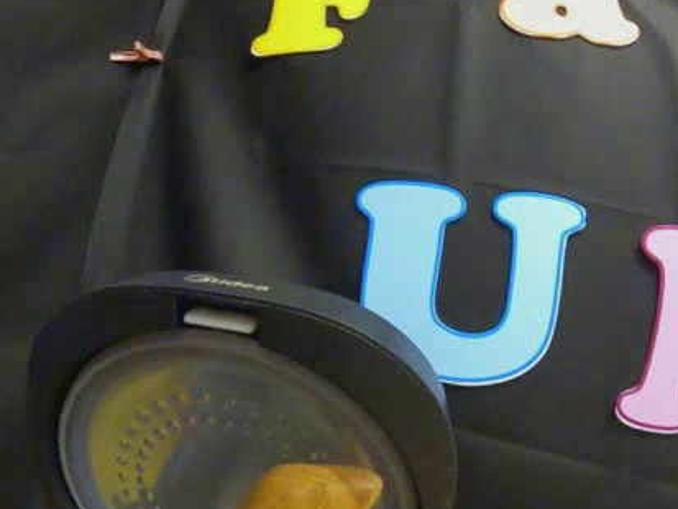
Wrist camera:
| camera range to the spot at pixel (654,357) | 62.0 centimetres. |
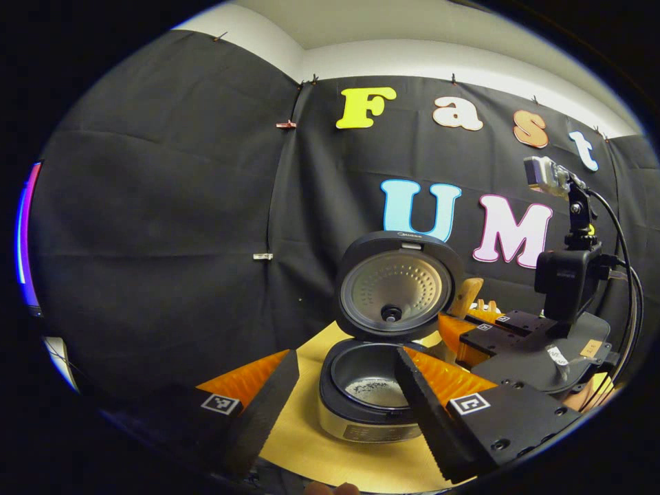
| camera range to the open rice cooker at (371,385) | 37.1 centimetres. |
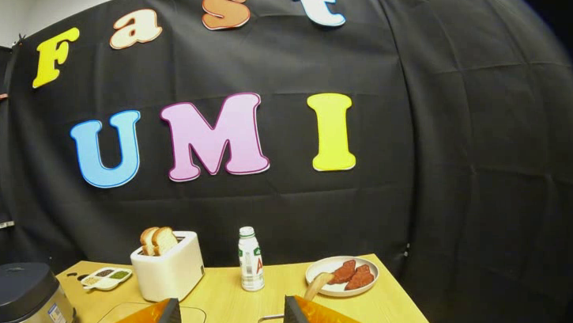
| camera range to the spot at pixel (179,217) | 84.2 centimetres. |
